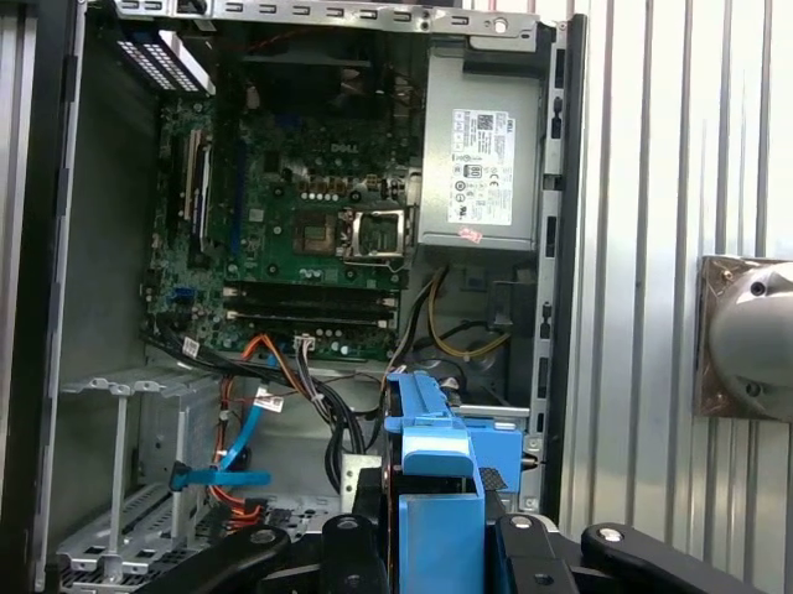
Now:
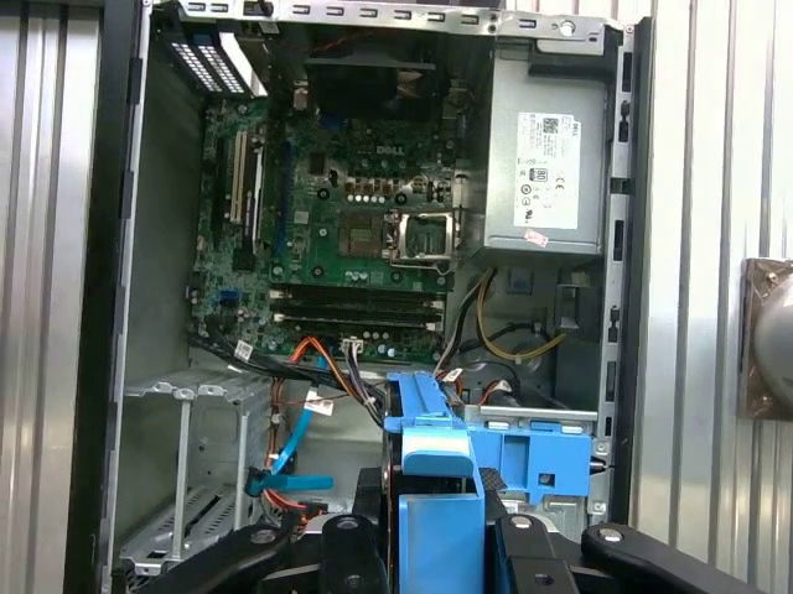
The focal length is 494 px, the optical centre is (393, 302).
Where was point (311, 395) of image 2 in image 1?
[261, 392]
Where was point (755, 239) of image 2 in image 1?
[710, 236]
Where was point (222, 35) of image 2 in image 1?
[162, 33]
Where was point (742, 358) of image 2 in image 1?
[698, 355]
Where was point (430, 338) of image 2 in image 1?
[384, 335]
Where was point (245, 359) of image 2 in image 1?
[193, 356]
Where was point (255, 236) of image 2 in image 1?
[203, 234]
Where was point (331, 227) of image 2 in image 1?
[286, 225]
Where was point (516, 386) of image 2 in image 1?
[462, 384]
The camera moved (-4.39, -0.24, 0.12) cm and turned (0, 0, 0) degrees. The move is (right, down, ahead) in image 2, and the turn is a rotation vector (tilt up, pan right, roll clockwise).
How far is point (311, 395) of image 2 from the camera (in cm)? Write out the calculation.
Same point in image 1: (261, 392)
Lens distortion: small
With the camera's turn undone = (261, 392) rotated by (0, 0, 0) degrees = (261, 392)
Shift in x = 261 - 311 = -50 px
Pixels from centre = 261 - 393 = -132 px
Depth = (focal length × move right - pixels from centre × move ahead) / shift = (494 × (-4.39) - (-132) × 0.12) / (-50) = (-2168.66 - (-15.84)) / (-50) = -2152.82 / (-50) = 43.1 cm
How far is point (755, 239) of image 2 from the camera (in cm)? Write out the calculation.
Same point in image 1: (710, 236)
Lens distortion: small
With the camera's turn undone = (710, 236) rotated by (0, 0, 0) degrees = (710, 236)
Shift in x = 710 - 755 = -45 px
Pixels from centre = 710 - 393 = 317 px
Depth = (focal length × move right - pixels from centre × move ahead) / shift = (494 × (-4.39) - 317 × 0.12) / (-45) = (-2168.66 - 38.04) / (-45) = -2206.7 / (-45) = 49.0 cm
